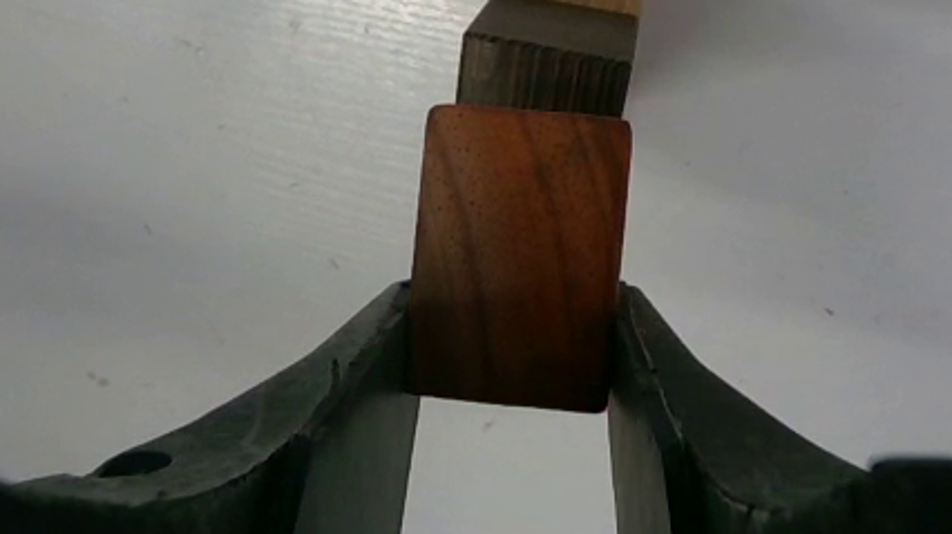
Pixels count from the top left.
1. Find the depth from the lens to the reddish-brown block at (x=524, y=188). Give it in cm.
12.8
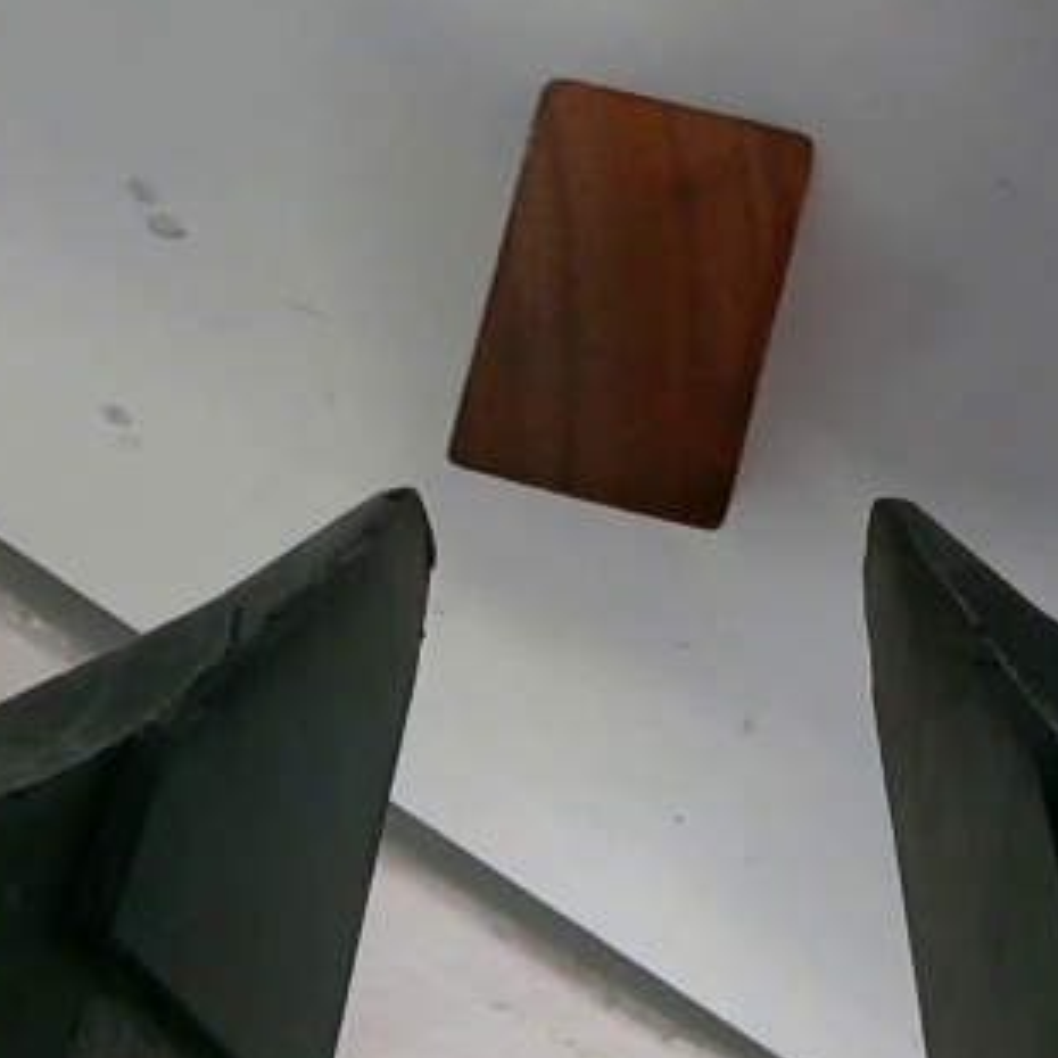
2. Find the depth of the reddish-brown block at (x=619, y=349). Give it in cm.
14.1
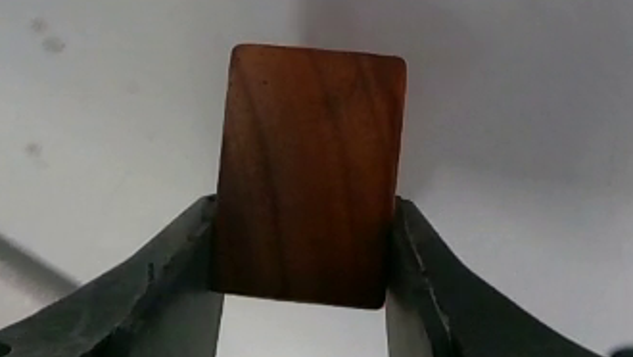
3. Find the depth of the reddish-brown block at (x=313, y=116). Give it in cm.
12.7
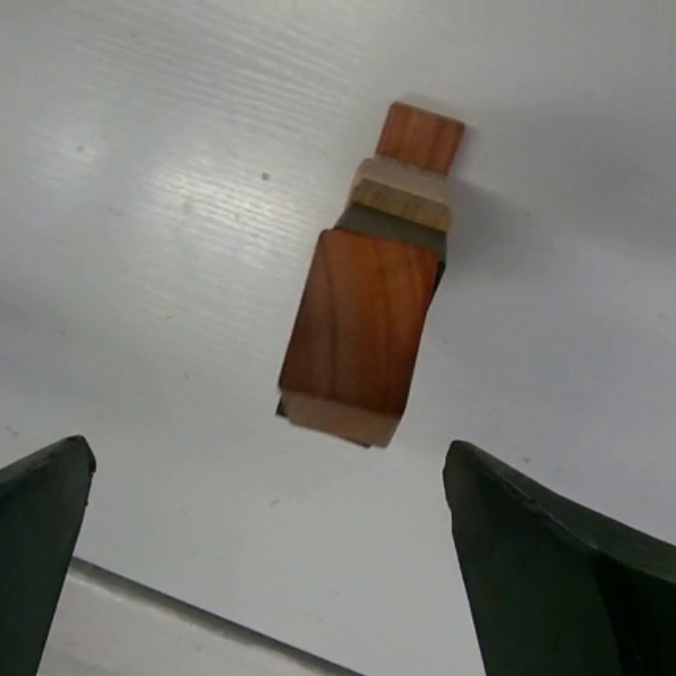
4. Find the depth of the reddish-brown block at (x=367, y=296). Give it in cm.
15.0
